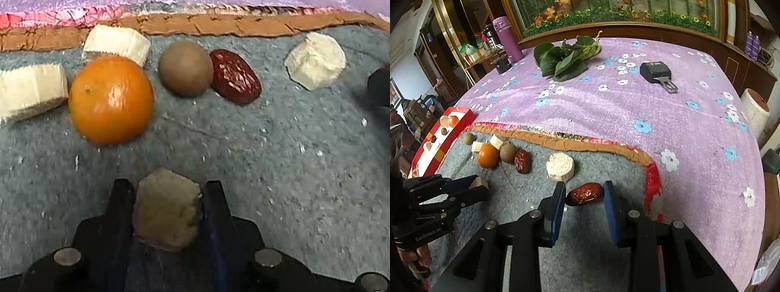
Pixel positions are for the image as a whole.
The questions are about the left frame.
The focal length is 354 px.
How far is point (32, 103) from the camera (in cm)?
12.3
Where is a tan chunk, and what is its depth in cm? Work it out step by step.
Pixel: (167, 209)
Opposite edges: (161, 250), (173, 171)
Size in pixels = sqrt((173 - 161)^2 + (250 - 171)^2) = 80 px
Real size ≈ 2.7 cm
Distance from the camera = focal length * real size / size in pixels = 354 * 2.7 / 80 = 11.9 cm
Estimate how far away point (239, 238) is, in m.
0.087
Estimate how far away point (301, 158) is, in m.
0.153
